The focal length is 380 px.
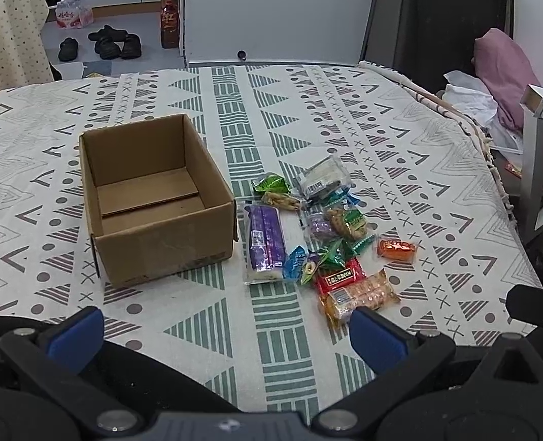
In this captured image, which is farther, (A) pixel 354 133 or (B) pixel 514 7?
(B) pixel 514 7

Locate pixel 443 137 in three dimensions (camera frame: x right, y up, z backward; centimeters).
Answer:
(33.7, 15.9, -67.0)

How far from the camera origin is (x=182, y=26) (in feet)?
5.61

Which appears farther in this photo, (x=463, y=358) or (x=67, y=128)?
(x=67, y=128)

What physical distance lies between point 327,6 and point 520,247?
1.55 m

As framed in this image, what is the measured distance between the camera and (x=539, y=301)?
0.15 metres

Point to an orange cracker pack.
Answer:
[359,300]

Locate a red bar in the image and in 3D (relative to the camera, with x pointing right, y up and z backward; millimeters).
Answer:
[339,277], at (82, -67, -442)

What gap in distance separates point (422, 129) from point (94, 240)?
25.13 inches

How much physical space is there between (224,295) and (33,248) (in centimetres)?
26.0

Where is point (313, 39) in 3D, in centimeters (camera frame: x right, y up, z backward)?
(23.0, 90.8, -175.3)

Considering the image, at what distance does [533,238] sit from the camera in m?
0.77

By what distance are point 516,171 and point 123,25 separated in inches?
97.36

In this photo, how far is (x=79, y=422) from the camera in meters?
0.06

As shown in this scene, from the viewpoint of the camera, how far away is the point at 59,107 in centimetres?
67.9

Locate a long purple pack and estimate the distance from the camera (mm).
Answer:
[265, 244], 446 mm

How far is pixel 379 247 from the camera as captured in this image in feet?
1.59

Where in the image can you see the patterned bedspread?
[333, 125]

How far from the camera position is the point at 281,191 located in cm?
52.4

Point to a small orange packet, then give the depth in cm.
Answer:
(398, 250), 47.6 cm

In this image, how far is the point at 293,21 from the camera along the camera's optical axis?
1666 mm

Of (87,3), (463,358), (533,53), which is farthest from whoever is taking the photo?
(87,3)
